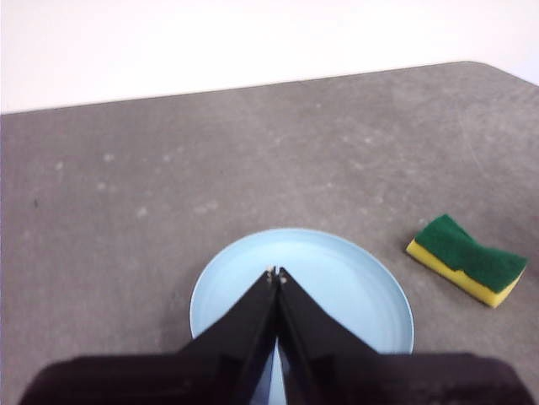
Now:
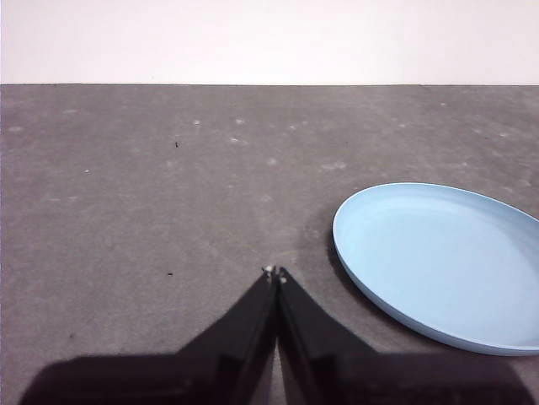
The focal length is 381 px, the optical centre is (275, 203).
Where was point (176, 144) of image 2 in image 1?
[35, 203]
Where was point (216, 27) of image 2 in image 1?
[70, 45]
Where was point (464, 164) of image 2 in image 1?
[328, 184]
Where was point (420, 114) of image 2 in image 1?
[296, 122]
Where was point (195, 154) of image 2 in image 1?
[58, 215]
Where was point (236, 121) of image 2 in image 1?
[105, 157]
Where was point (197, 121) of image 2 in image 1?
[60, 165]
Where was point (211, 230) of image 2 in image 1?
[73, 321]
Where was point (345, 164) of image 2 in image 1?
[218, 203]
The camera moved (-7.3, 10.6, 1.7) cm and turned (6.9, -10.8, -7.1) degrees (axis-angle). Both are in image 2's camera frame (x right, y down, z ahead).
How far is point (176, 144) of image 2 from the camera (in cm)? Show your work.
In image 1: (35, 203)
Lens distortion: small
Corrected for the turn = (35, 203) rotated by (-6.9, 10.8, 7.1) degrees = (124, 224)
Shift in y = 224 - 144 = 80 px
Pixels from centre = 224 - 203 = 21 px
Depth = (focal length · move down - pixels from centre · move ahead) / shift = (381 · 10.6 - 21 · 1.7) / 80 = (4038.6 - 35.7) / 80 = 4002.9 / 80 = 50.0 cm
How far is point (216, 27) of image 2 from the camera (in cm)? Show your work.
In image 1: (70, 45)
Lens distortion: small
Corrected for the turn = (70, 45) rotated by (-6.9, 10.8, 7.1) degrees = (177, 89)
Shift in y = 89 - 27 = 62 px
Pixels from centre = 89 - 203 = -114 px
Depth = (focal length · move down - pixels from centre · move ahead) / shift = (381 · 10.6 - (-114) · 1.7) / 62 = (4038.6 - (-193.8)) / 62 = 4232.4 / 62 = 68.3 cm
